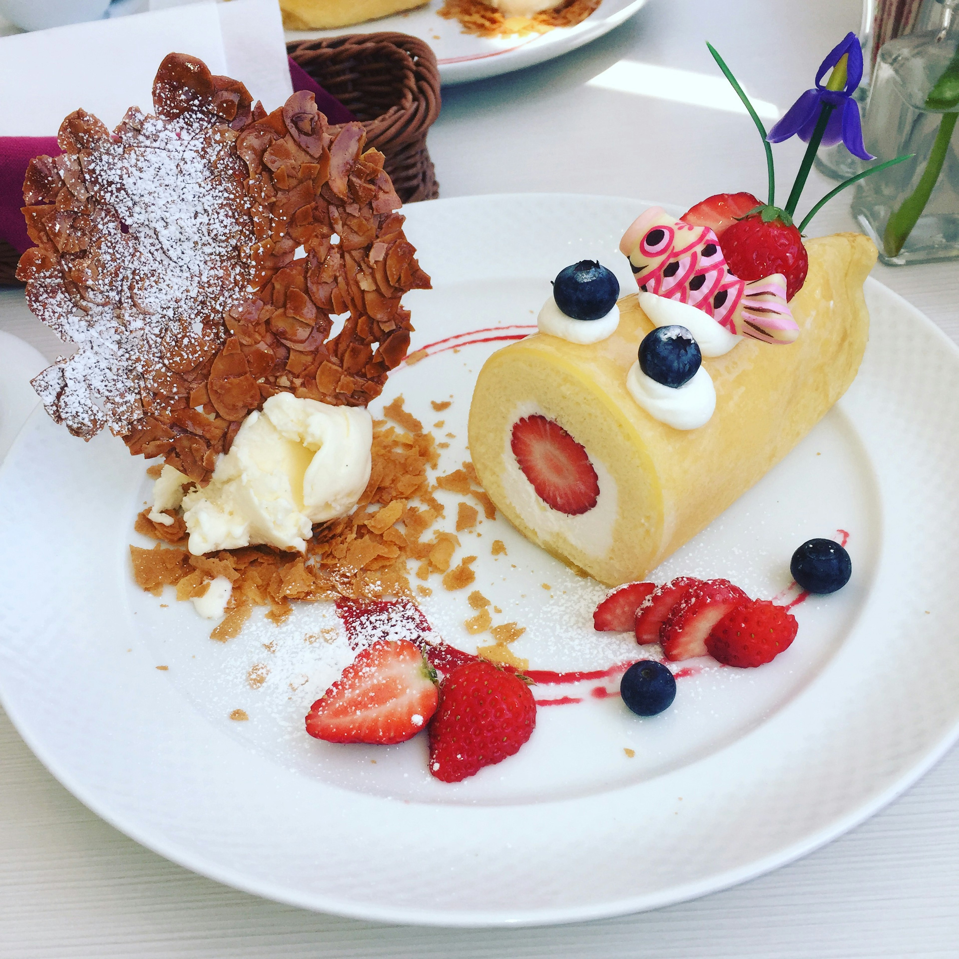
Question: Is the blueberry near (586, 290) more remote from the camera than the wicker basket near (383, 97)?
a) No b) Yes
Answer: a) No

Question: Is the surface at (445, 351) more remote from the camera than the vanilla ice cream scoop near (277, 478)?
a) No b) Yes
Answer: b) Yes

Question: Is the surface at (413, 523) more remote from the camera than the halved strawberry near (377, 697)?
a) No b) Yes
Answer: b) Yes

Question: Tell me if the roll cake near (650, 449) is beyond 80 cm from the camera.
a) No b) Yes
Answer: a) No

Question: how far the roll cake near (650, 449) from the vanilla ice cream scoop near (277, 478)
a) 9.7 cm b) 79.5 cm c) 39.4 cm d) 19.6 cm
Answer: a) 9.7 cm

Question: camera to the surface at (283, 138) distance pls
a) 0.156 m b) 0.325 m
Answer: b) 0.325 m

